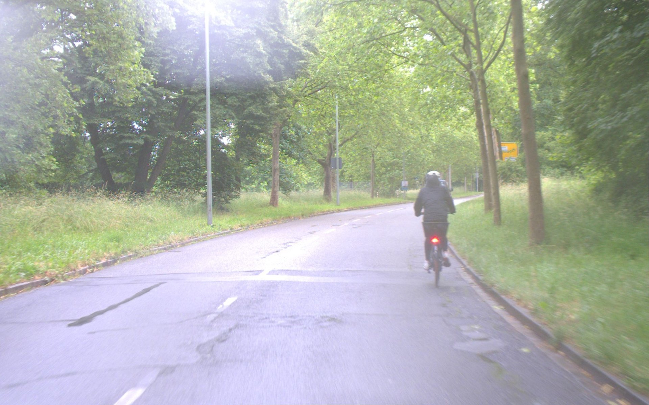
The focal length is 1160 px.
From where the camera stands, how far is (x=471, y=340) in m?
12.0

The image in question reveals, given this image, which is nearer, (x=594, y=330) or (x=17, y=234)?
(x=594, y=330)

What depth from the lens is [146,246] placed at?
27.1m

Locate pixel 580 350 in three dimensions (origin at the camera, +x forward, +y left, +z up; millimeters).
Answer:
(10432, -2321, -1366)

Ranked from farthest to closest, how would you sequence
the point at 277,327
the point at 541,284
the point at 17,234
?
the point at 17,234 > the point at 541,284 > the point at 277,327

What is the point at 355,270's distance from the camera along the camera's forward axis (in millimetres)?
20859

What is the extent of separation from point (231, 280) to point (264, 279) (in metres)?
0.56

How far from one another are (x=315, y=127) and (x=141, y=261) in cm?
4445

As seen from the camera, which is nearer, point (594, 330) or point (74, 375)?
point (74, 375)

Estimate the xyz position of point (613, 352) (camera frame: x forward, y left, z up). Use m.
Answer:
(9.33, -2.34, -1.23)

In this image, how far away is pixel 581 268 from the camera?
17099 millimetres

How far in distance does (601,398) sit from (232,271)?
1309 centimetres

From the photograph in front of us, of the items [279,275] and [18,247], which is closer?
[279,275]

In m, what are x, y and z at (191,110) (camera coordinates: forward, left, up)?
(52.30, 5.90, 3.95)

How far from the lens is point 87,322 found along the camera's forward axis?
1372cm

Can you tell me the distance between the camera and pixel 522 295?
14.9 m

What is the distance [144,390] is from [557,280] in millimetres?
7972

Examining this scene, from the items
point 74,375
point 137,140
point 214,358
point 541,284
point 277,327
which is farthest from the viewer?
point 137,140

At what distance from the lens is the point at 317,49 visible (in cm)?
5451

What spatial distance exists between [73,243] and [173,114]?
2306cm

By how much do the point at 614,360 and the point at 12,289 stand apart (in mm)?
10819

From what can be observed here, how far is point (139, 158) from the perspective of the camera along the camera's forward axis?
4823 centimetres

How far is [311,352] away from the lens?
431 inches
